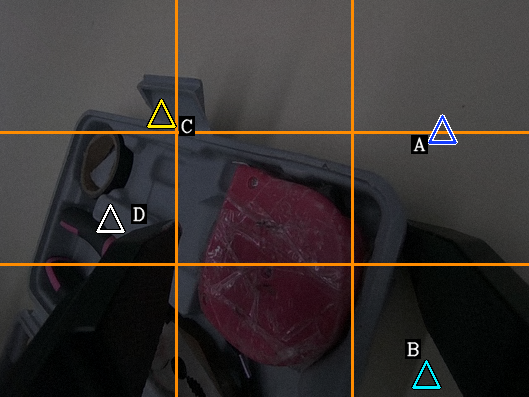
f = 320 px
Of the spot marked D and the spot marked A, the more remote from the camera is the spot marked D.
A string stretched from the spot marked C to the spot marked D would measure 65 mm.
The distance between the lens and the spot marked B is 86 mm.
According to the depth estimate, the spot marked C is 140 mm from the camera.
